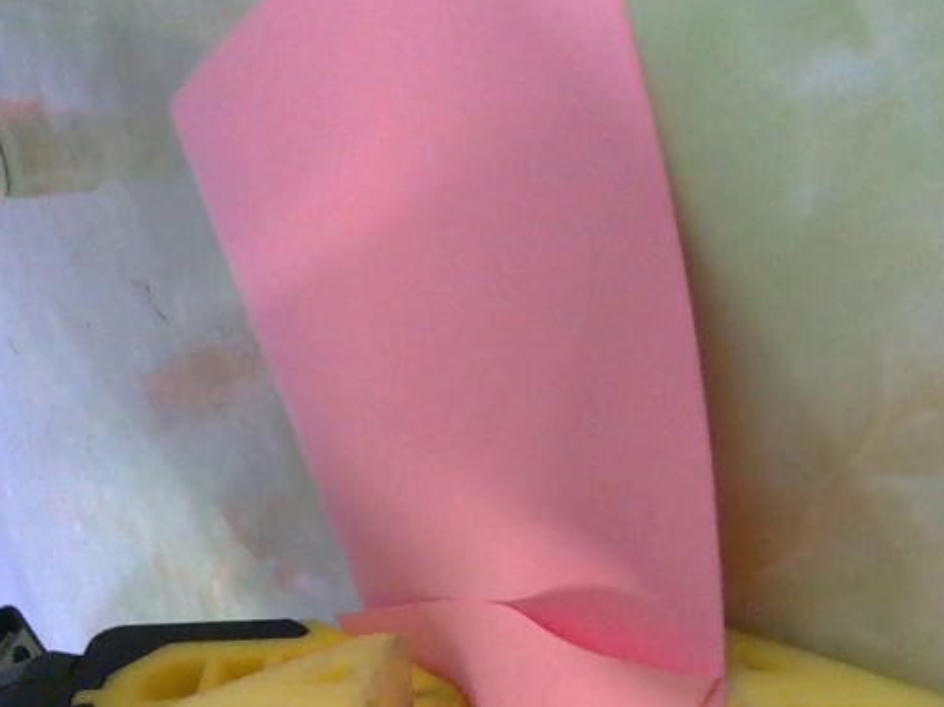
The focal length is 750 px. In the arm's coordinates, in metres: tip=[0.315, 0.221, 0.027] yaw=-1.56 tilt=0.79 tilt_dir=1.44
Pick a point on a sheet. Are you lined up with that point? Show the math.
Sheet: pixel (470, 298)
Going straight down, the gripper lands at: (604, 622)
Error right in the picture ≈ -0.024 m
Error up in the picture ≈ 0.041 m
Picture right, in the arm's axes = (cos(yaw), sin(yaw)) = (cos(-1.56), sin(-1.56)) = (0.011, -1.000)
Picture up, in the arm's axes = (-sin(yaw), cos(yaw)) = (1.000, 0.011)
Move = error right * picture right + error up * picture up = -0.024 * (0.011, -1.000) + 0.041 * (1.000, 0.011) = (0.041, 0.024) m
Target = tip + move = (0.315, 0.221) + (0.041, 0.024) = (0.356, 0.245) m
Distance to move = sqrt(0.041^2 + 0.024^2) = 0.048 m
Lined up (within 0.02 m)? 0.048 >= 0.02, so no
